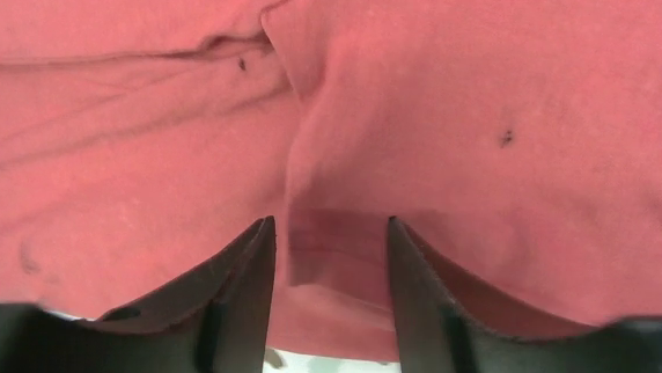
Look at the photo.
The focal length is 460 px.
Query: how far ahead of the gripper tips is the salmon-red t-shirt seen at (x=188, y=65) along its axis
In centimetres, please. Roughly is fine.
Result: 7 centimetres.
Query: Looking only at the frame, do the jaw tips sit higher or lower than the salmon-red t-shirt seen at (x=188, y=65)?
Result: The jaw tips are lower in the frame.
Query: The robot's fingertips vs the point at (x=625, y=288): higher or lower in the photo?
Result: In the photo, the robot's fingertips appear higher than the point at (x=625, y=288).
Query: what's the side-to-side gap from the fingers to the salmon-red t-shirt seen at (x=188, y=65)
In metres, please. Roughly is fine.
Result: Approximately 0.06 metres to the left.
